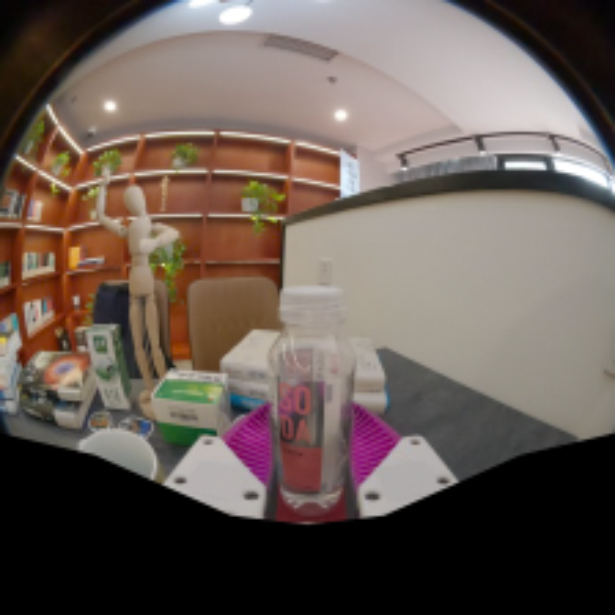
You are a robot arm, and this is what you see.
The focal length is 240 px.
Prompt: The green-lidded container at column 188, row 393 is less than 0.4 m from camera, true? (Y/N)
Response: Y

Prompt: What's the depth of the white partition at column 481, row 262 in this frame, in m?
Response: approximately 0.358 m

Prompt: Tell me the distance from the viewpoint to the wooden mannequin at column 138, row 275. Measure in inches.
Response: approximately 10.0 in

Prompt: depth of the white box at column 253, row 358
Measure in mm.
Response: approximately 341 mm

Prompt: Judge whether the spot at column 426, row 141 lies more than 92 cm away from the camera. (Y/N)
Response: Y

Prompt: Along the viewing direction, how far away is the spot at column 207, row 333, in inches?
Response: approximately 34.7 in

